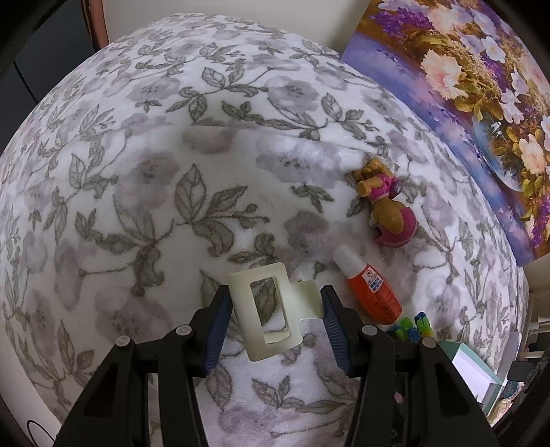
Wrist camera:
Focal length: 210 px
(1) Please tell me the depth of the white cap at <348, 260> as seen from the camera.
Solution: The distance from the camera to the white cap at <348, 260> is 14.7cm.
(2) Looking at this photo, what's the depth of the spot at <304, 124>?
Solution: The distance from the camera to the spot at <304, 124> is 19.0cm.
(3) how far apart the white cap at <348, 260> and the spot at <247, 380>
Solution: A string stretched from the white cap at <348, 260> to the spot at <247, 380> would measure 11.6cm.
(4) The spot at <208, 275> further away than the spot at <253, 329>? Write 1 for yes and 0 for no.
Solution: 1
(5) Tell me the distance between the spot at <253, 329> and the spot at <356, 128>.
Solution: As the crow flies, the spot at <253, 329> to the spot at <356, 128> is 22.3cm.
